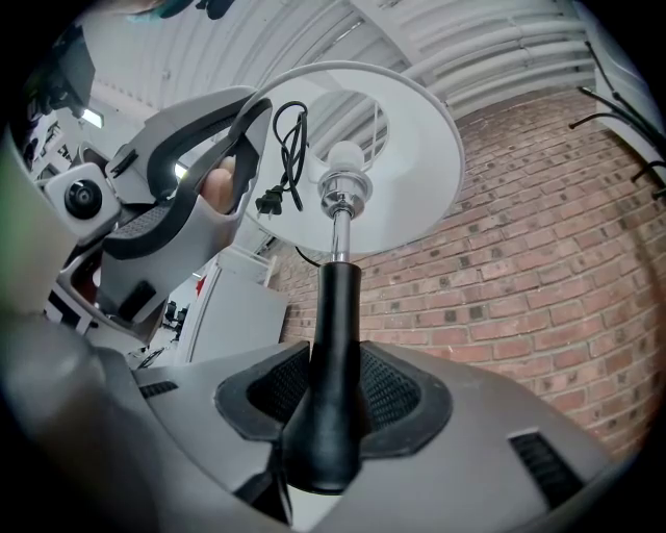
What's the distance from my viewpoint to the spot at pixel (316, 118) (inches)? around 45in
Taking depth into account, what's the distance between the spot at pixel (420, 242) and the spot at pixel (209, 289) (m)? around 1.10m
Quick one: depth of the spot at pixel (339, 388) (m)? around 0.09m
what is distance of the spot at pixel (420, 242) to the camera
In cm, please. around 61cm
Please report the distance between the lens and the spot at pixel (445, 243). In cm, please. around 53cm
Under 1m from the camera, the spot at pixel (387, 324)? yes
